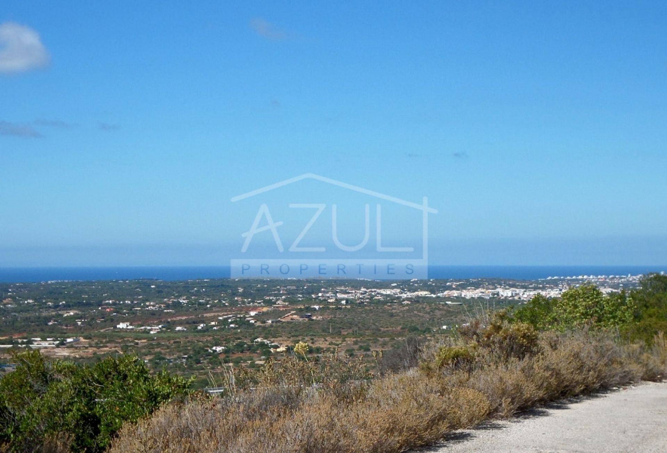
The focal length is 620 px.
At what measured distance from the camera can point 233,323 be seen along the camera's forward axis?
24.5m

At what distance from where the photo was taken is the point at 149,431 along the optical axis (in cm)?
562

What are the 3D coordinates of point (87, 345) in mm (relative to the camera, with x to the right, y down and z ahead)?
(-7498, 3635, 19000)

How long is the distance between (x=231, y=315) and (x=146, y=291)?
17425 mm

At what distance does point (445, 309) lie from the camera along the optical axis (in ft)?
78.3

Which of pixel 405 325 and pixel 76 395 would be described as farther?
pixel 405 325

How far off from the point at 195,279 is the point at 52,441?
5446 centimetres

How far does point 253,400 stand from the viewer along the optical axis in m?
6.80

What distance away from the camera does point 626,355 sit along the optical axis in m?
12.7

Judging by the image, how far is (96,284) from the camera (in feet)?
164

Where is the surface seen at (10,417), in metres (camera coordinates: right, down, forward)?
(-3.70, 2.19, 7.16)

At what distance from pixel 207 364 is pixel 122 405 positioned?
239 inches

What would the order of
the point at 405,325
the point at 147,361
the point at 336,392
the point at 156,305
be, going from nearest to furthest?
the point at 336,392 → the point at 147,361 → the point at 405,325 → the point at 156,305

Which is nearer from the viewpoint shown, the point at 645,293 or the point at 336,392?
the point at 336,392

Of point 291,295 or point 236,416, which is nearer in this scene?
point 236,416

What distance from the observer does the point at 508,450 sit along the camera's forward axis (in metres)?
6.44

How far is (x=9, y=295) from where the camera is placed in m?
36.9

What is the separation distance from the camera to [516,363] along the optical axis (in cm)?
919

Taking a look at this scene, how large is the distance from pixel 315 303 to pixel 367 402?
2489cm

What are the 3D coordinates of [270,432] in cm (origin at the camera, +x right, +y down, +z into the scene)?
(-56, 183, 554)

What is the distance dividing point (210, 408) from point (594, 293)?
544 inches

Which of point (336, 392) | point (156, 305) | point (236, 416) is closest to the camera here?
point (236, 416)

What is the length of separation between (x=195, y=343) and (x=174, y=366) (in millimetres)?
4937
